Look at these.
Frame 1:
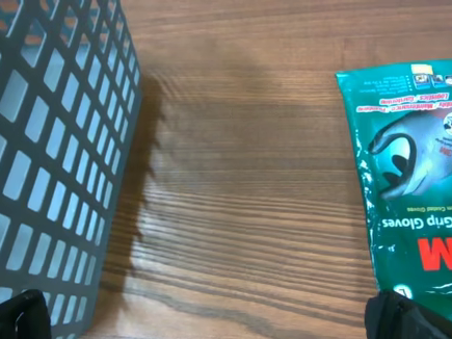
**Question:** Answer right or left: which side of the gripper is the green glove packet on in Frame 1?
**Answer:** right

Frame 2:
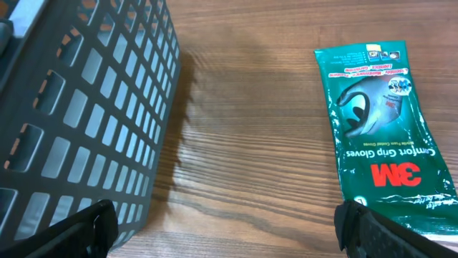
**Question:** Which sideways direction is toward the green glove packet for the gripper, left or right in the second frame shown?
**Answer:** right

